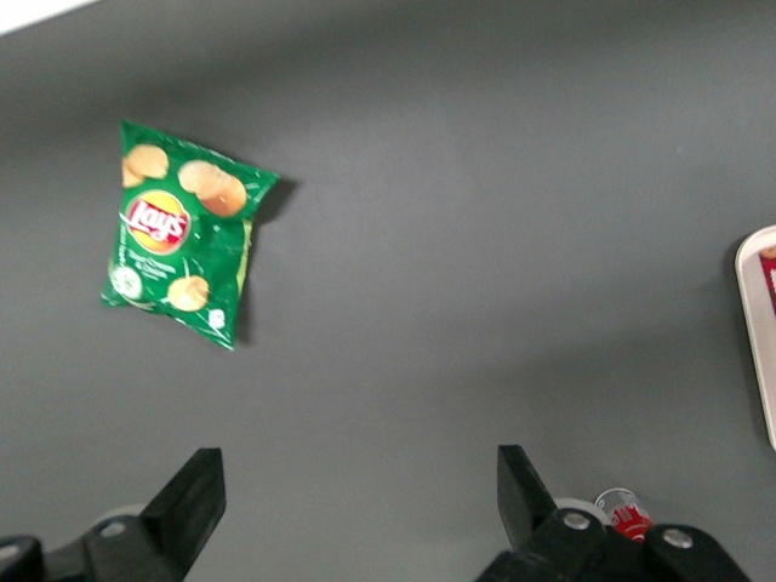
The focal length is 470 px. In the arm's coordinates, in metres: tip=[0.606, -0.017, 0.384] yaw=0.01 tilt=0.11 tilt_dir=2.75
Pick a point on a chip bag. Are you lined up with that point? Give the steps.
Chip bag: pixel (178, 261)
Spot straight below the gripper: (412, 302)
Gap right in the picture ≈ -0.232 m
Gap up in the picture ≈ 0.051 m
Picture right, in the arm's axes = (cos(yaw), sin(yaw)) = (cos(0.01), sin(0.01)) = (1.000, 0.010)
Picture up, in the arm's axes = (-sin(yaw), cos(yaw)) = (-0.010, 1.000)
Move = gap right * picture right + gap up * picture up = -0.232 * (1.000, 0.010) + 0.051 * (-0.010, 1.000) = (-0.233, 0.049) m
New position = tip + move = (0.606, -0.017) + (-0.233, 0.049) = (0.373, 0.032) m
Distance to move = sqrt((-0.233)^2 + 0.049^2) = 0.238 m
Lined up (within 0.02 m)? 0.238 >= 0.02, so no
